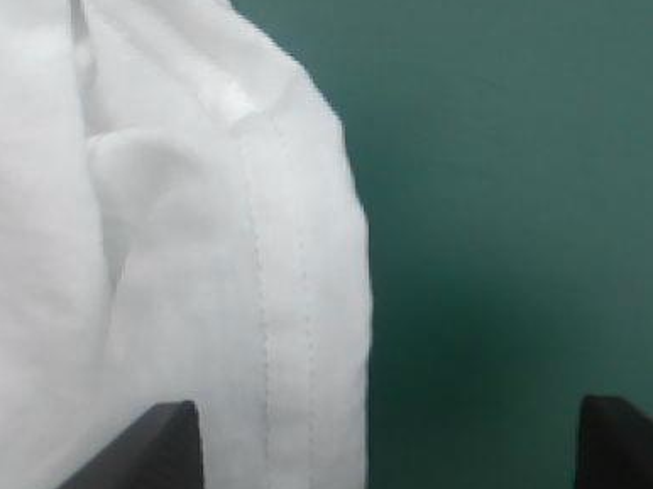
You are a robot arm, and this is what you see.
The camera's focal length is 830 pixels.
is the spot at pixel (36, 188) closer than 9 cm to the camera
no

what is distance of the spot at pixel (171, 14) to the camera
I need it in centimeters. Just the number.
14.7

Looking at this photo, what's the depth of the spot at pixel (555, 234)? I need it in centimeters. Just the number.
16.0

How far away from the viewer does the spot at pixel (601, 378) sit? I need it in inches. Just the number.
6.4

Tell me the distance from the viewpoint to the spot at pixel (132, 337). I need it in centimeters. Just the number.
13.9

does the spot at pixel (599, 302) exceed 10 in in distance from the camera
no

